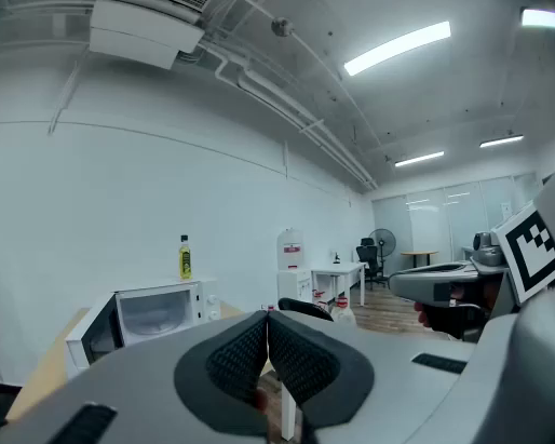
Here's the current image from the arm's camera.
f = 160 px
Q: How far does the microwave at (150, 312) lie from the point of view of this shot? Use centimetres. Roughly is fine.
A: Somewhere near 62 cm.
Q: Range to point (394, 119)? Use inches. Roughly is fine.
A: Maybe 119 in.
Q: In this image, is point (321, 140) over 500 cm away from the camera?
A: no
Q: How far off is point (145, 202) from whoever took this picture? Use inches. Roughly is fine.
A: Approximately 39 in.
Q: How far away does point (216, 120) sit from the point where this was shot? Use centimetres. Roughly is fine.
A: I'd say 159 cm.
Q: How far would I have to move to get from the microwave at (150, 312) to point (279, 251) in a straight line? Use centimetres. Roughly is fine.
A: It comes to 147 cm.
